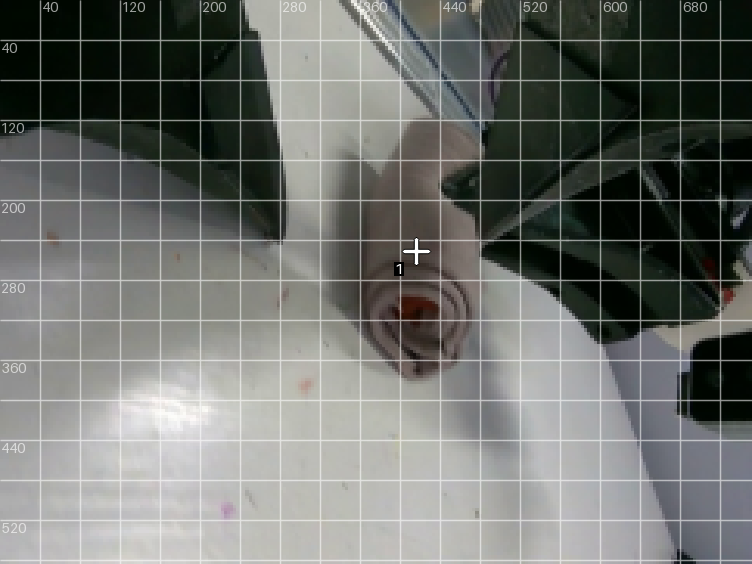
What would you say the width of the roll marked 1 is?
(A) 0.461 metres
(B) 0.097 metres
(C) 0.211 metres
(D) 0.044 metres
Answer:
D
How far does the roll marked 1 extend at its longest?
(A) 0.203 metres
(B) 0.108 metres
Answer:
B
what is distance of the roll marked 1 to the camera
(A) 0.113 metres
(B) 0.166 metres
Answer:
B
